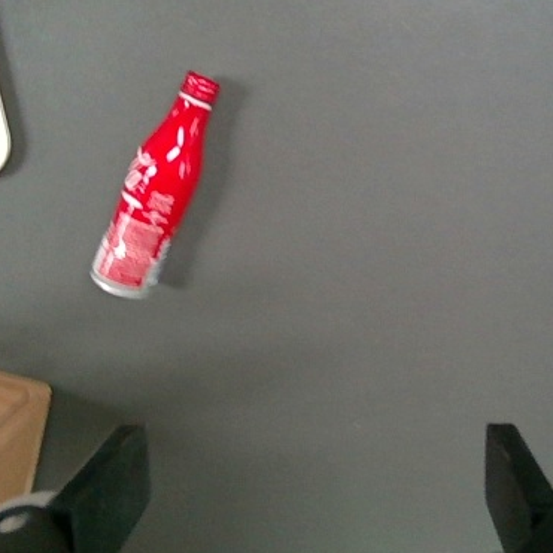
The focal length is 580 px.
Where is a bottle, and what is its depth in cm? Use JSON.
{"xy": [163, 178], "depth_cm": 45.0}
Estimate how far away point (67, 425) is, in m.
0.534
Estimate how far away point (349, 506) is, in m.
0.569
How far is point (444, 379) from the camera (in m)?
0.545
